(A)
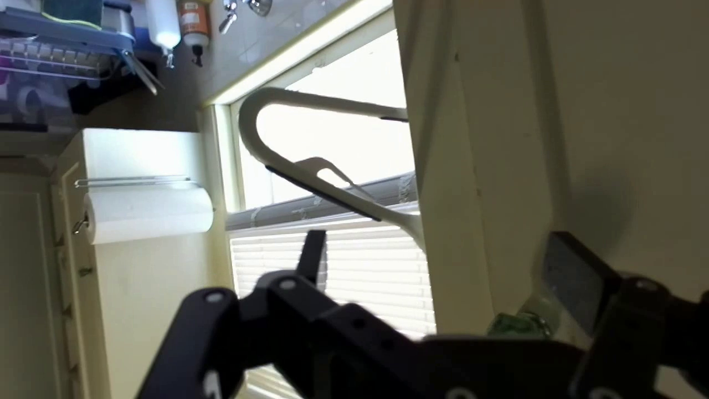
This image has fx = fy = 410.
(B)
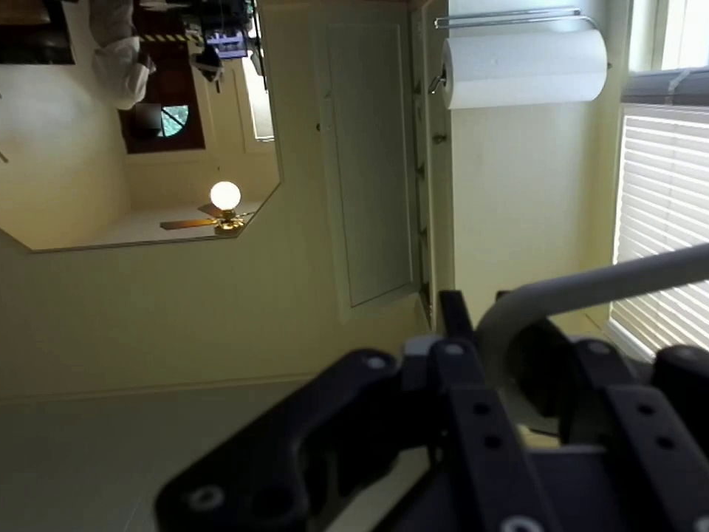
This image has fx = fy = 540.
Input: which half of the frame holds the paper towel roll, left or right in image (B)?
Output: Right
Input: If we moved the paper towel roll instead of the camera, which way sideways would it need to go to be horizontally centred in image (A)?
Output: Right
